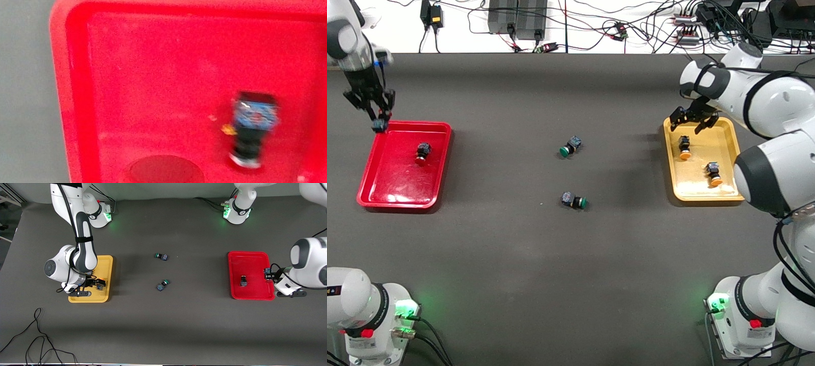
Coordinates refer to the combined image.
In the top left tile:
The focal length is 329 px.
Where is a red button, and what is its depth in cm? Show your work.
Position in the image: (161, 180)
Edge pixels: (120, 178), (204, 182)
Apparent size = sqrt((204 - 120)^2 + (182 - 178)^2) = 84 px
Actual size ≈ 3.8 cm
Depth = focal length * actual size / apparent size = 329 * 3.8 / 84 = 14.9 cm
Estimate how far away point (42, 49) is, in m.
0.299
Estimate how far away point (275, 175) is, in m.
0.343
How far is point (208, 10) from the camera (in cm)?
26.5
